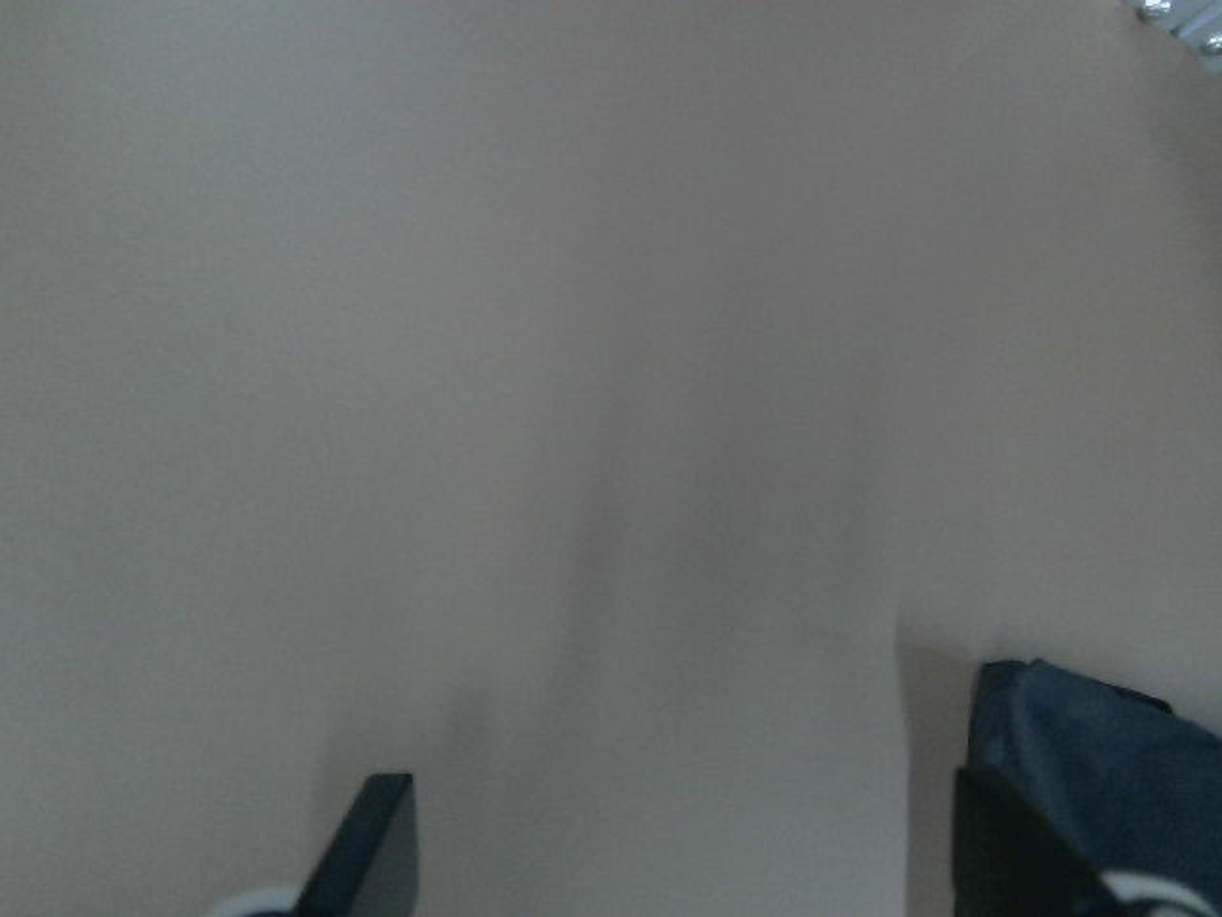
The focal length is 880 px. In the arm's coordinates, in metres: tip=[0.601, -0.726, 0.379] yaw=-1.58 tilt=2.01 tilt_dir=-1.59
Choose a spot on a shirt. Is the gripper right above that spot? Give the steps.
Shirt: pixel (1089, 767)
Where the gripper would land: (684, 778)
Gap right in the picture ≈ 0.115 m
Gap up in the picture ≈ 0.032 m
Picture right, in the arm's axes = (cos(yaw), sin(yaw)) = (cos(-1.58), sin(-1.58)) = (-0.009, -1.000)
Picture up, in the arm's axes = (-sin(yaw), cos(yaw)) = (1.000, -0.009)
Move = gap right · picture right + gap up · picture up = 0.115 · (-0.009, -1.000) + 0.032 · (1.000, -0.009) = (0.031, -0.115) m
New position = tip + move = (0.601, -0.726) + (0.031, -0.115) = (0.632, -0.841) m
Length of the move = √(0.031² + (-0.115)²) = 0.119 m
Lined up (within 0.02 m)? 0.119 ≥ 0.02, so no
